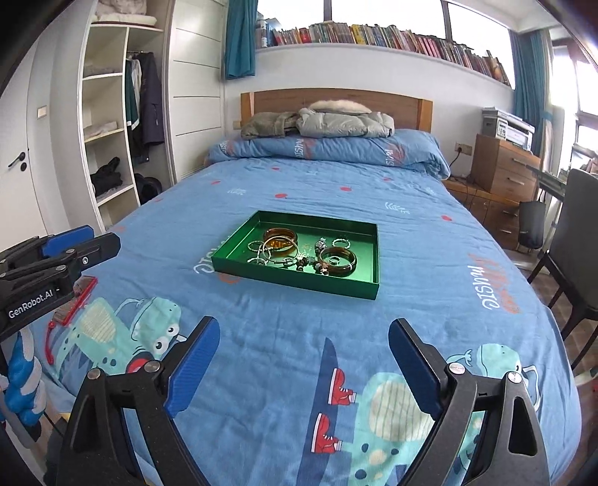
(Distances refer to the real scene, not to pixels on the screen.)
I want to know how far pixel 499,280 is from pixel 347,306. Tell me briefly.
Around 38.6cm, point to point.

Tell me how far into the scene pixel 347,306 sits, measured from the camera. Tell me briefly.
34.8cm or so.

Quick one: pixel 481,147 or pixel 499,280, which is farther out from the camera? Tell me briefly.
Looks like pixel 481,147.

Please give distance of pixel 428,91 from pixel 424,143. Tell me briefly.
Best guess: 63.4cm.

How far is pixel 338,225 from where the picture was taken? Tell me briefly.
The camera is 54.3cm from pixel 338,225.

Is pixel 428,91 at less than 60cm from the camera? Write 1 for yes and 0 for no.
0

